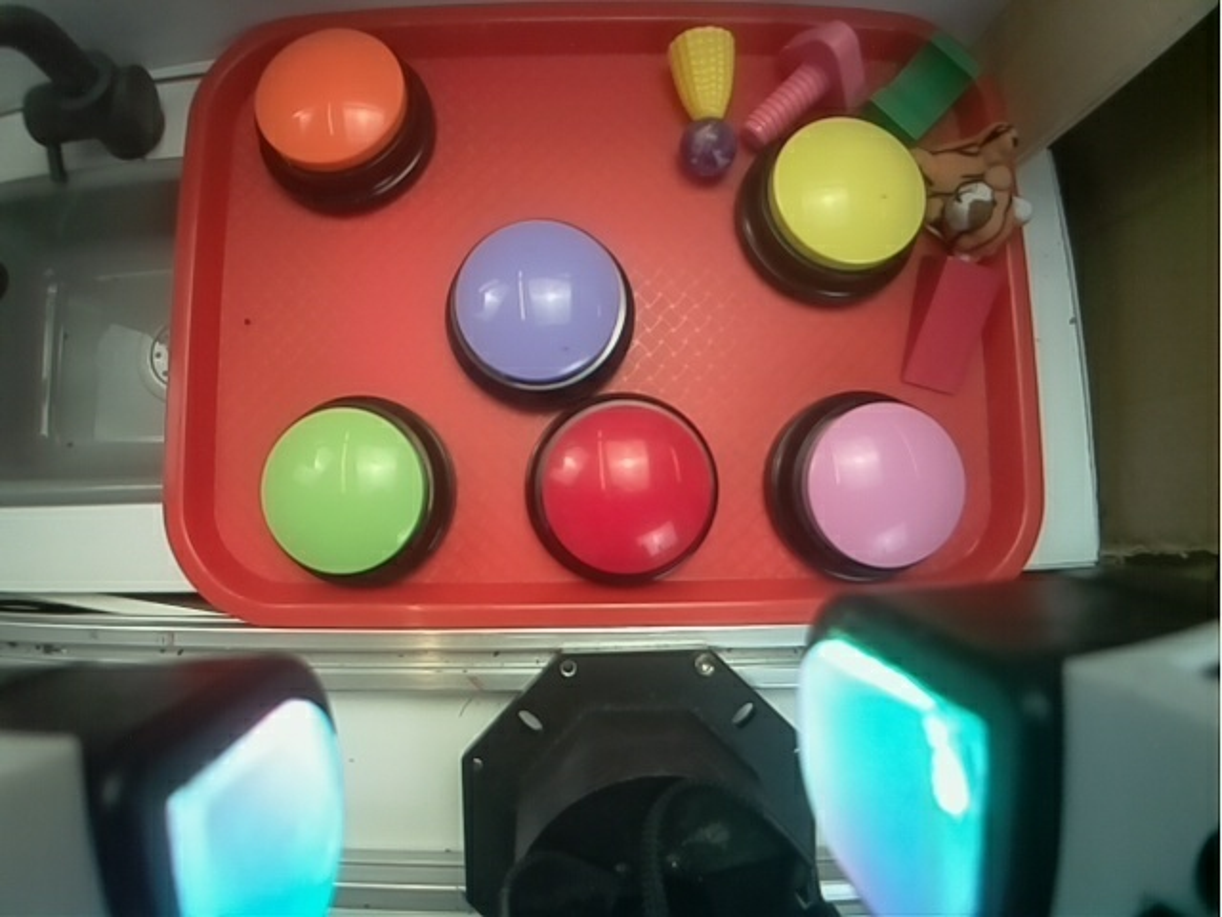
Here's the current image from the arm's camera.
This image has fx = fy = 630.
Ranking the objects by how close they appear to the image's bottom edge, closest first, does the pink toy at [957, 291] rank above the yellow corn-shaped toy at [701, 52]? yes
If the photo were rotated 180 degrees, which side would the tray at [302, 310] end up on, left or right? right
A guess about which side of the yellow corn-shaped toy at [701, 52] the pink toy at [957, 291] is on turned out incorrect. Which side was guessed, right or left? left
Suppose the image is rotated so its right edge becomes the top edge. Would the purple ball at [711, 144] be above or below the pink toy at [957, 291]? below
